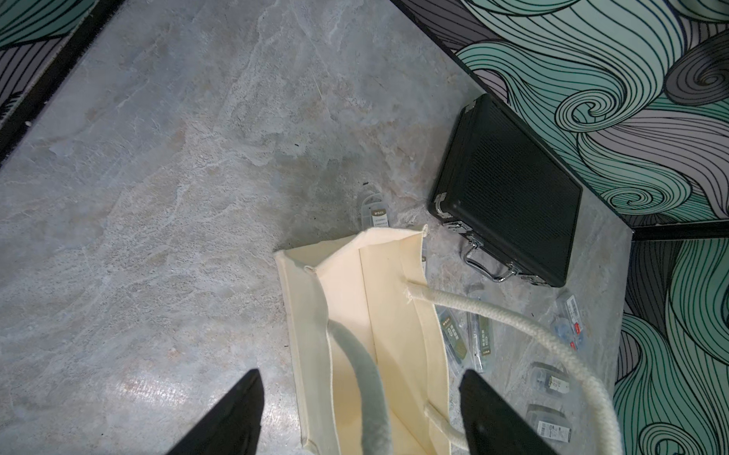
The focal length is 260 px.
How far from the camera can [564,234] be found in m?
0.503

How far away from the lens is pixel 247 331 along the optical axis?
12.41 inches

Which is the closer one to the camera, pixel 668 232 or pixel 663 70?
pixel 663 70

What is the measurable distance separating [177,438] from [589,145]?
89.6cm

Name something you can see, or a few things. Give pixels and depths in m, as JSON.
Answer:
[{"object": "black ribbed briefcase", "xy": [512, 196], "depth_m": 0.451}]

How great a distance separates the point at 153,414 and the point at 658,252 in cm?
115.1

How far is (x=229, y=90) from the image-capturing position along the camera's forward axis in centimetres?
33.2

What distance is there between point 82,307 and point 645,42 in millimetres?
824

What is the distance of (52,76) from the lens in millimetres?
264

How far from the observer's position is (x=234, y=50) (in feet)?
1.113

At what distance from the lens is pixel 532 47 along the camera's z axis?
48.1cm

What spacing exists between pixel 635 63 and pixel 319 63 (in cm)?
53.2

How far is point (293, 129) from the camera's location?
1.185ft

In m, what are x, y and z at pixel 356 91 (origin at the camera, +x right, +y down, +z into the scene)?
(-0.014, -0.198, 0.409)

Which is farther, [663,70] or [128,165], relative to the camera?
[663,70]

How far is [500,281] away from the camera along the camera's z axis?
0.493 m

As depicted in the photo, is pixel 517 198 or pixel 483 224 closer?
pixel 483 224

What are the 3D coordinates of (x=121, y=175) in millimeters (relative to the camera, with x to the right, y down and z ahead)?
(-264, -53, 278)
